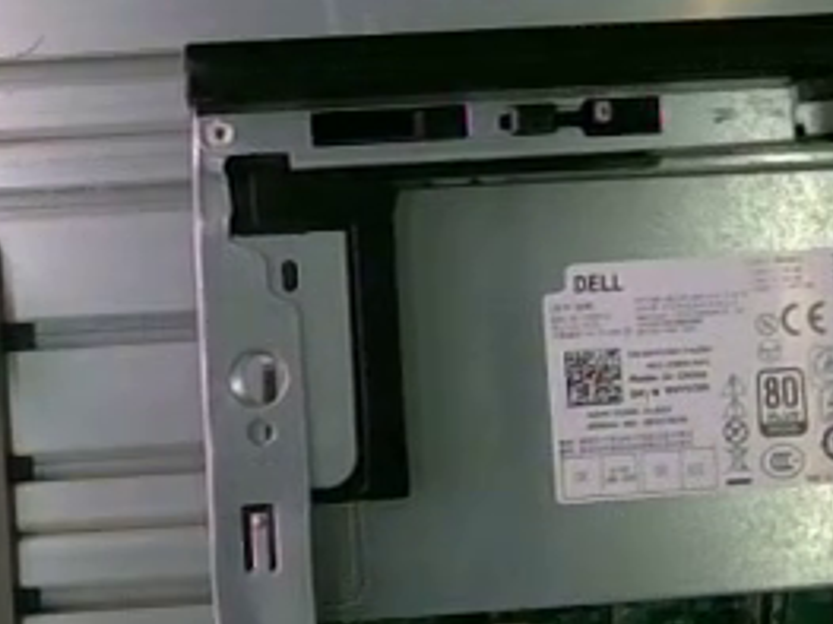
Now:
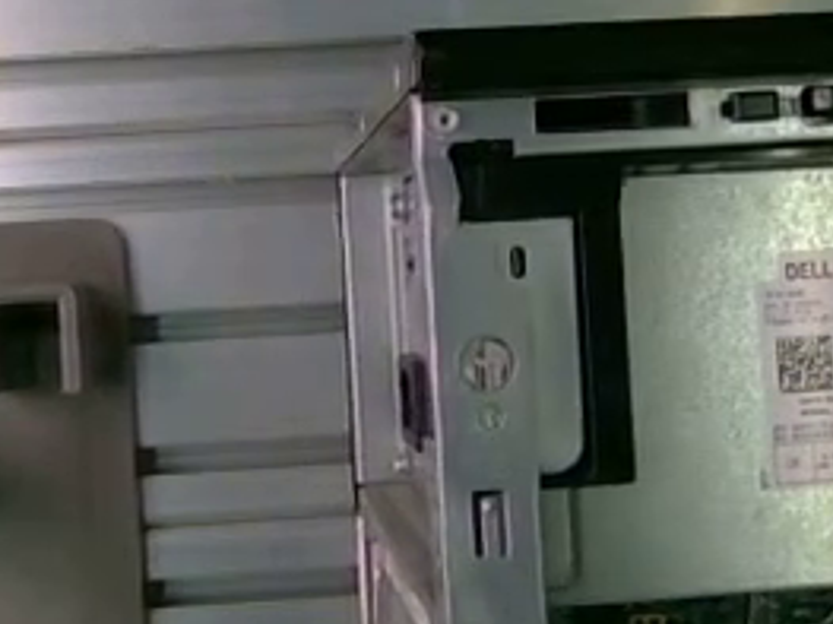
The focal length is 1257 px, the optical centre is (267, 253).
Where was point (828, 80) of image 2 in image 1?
[607, 93]
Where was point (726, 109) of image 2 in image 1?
[505, 122]
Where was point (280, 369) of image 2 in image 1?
[153, 376]
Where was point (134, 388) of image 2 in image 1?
[6, 396]
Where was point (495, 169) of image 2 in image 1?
[269, 183]
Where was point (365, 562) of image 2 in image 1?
hidden
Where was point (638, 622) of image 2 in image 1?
out of view
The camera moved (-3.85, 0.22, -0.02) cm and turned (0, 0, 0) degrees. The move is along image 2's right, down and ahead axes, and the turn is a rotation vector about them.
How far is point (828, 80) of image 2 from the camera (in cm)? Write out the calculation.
Match in image 1: (607, 93)
Lens distortion: small
Corrected for the turn = (607, 93) rotated by (0, 0, 0) degrees = (607, 93)
Disparity in x = 607 - 828 = -221 px
Pixels from centre = 607 - 267 = 340 px
Depth = (focal length * move right - pixels from centre * move ahead) / disparity = (1257 * (-3.85) - 340 * (-0.02)) / (-221) = (-4839.45 - (-6.8)) / (-221) = -4832.65 / (-221) = 21.9 cm
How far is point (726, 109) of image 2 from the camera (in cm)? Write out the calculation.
Match in image 1: (505, 122)
Lens distortion: small
Corrected for the turn = (505, 122) rotated by (0, 0, 0) degrees = (505, 122)
Disparity in x = 505 - 726 = -221 px
Pixels from centre = 505 - 267 = 238 px
Depth = (focal length * move right - pixels from centre * move ahead) / disparity = (1257 * (-3.85) - 238 * (-0.02)) / (-221) = (-4839.45 - (-4.76)) / (-221) = -4834.69 / (-221) = 21.9 cm
